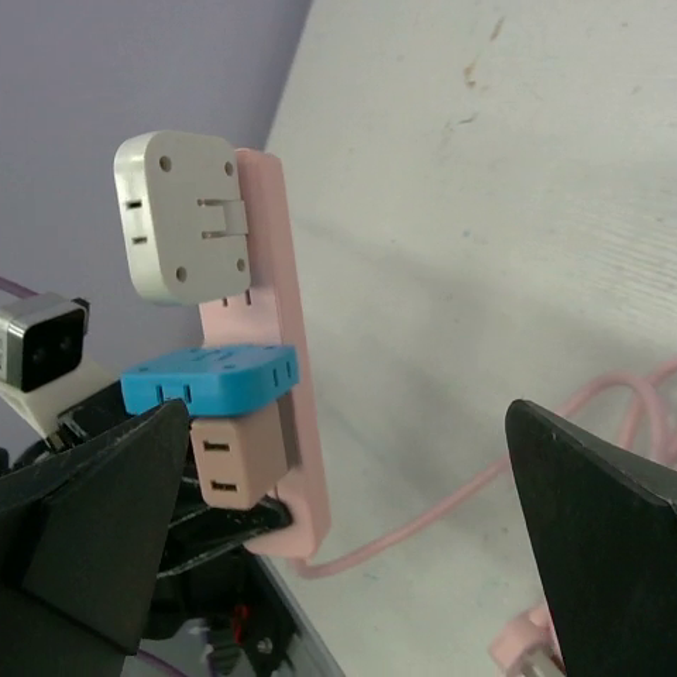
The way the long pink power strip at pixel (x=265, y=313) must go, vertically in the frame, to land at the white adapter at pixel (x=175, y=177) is up.
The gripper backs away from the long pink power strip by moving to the right.
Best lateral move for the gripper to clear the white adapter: right.
